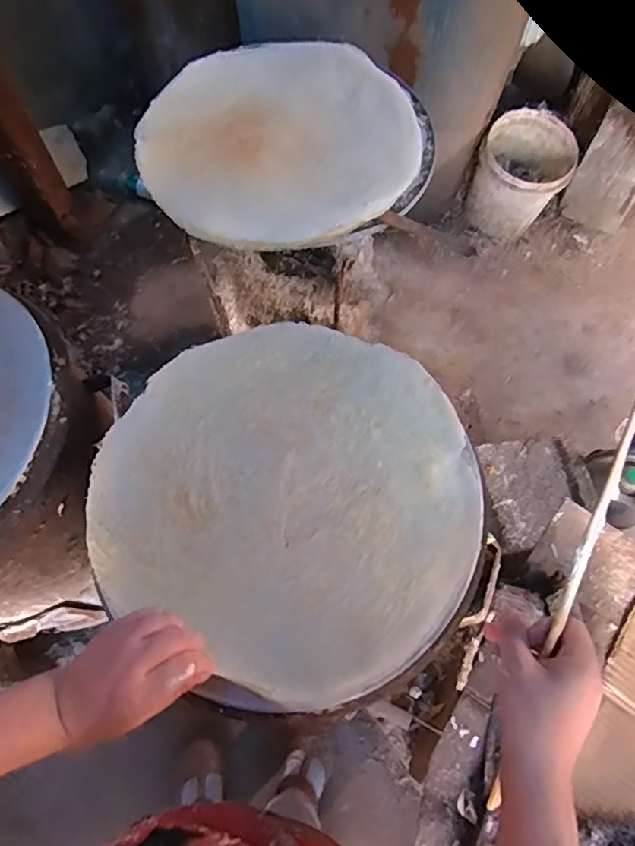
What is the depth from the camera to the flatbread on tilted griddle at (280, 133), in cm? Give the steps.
Edges: (134, 145), (424, 145)
Real span across the view ≈ 38.1 cm
Apparent span = 424 − 134 = 290 px
Focal length ≈ 540 px
Depth = focal length × real span ÷ apparent span = 540 × 38.1 ÷ 290 = 70.9 cm
